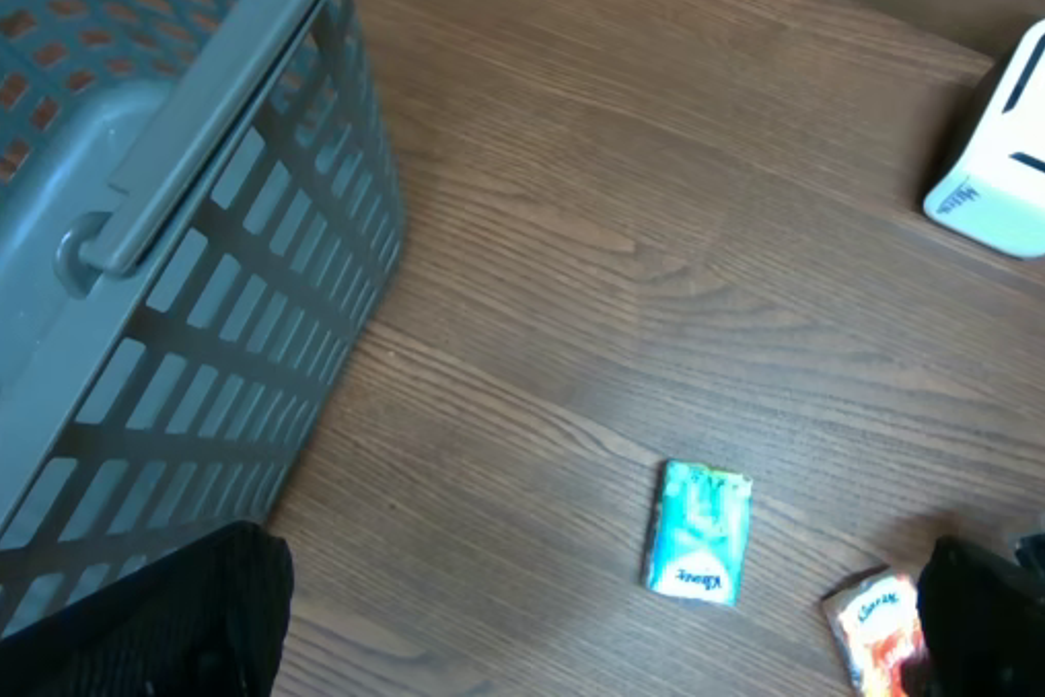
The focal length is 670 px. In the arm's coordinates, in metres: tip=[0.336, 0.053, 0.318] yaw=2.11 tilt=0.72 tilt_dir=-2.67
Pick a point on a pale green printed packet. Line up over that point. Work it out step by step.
Pale green printed packet: pixel (704, 510)
Spot straight below the gripper: (560, 521)
Error right in the picture ≈ 0.082 m
Error up in the picture ≈ 0.007 m
Picture right, in the arm's axes = (cos(yaw), sin(yaw)) = (cos(2.11), sin(2.11)) = (-0.513, 0.858)
Picture up, in the arm's axes = (-sin(yaw), cos(yaw)) = (-0.858, -0.513)
Move = error right × picture right + error up × picture up = 0.082 × (-0.513, 0.858) + 0.007 × (-0.858, -0.513) = (-0.048, 0.067) m
New position = tip + move = (0.336, 0.053) + (-0.048, 0.067) = (0.288, 0.120) m
Length of the move = √((-0.048)² + 0.067²) = 0.082 m
Lined up to begin with (within 0.02 m)? 0.082 ≥ 0.02, so no
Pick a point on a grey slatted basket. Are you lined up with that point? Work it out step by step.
Grey slatted basket: pixel (173, 212)
Spot straight below the gripper: (560, 521)
Error right in the picture ≈ -0.101 m
Error up in the picture ≈ 0.077 m
Picture right, in the arm's axes = (cos(yaw), sin(yaw)) = (cos(2.11), sin(2.11)) = (-0.513, 0.858)
Picture up, in the arm's axes = (-sin(yaw), cos(yaw)) = (-0.858, -0.513)
Move = error right × picture right + error up × picture up = -0.101 × (-0.513, 0.858) + 0.077 × (-0.858, -0.513) = (-0.014, -0.126) m
New position = tip + move = (0.336, 0.053) + (-0.014, -0.126) = (0.322, -0.073) m
Length of the move = √((-0.014)² + (-0.126)²) = 0.127 m
Lined up (within 0.02 m)? 0.127 ≥ 0.02, so no
